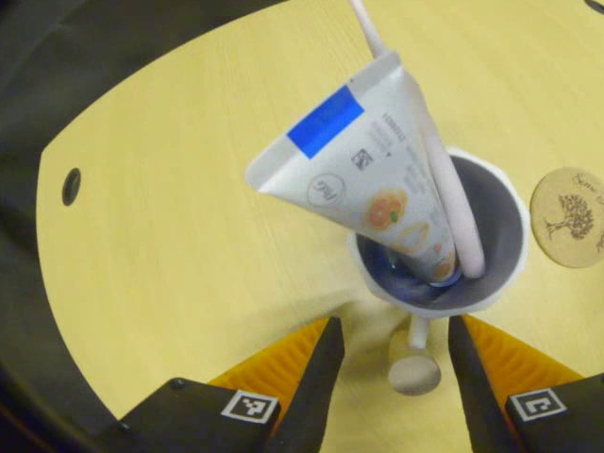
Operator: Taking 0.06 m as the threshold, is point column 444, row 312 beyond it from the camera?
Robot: Yes.
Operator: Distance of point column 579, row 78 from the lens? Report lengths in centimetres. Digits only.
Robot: 19.0
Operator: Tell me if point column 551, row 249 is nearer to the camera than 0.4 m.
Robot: Yes.
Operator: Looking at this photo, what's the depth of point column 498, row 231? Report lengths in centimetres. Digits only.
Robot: 13.3
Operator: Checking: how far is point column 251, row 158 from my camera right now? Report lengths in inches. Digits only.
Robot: 10.9
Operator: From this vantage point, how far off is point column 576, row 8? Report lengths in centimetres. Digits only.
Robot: 19.0
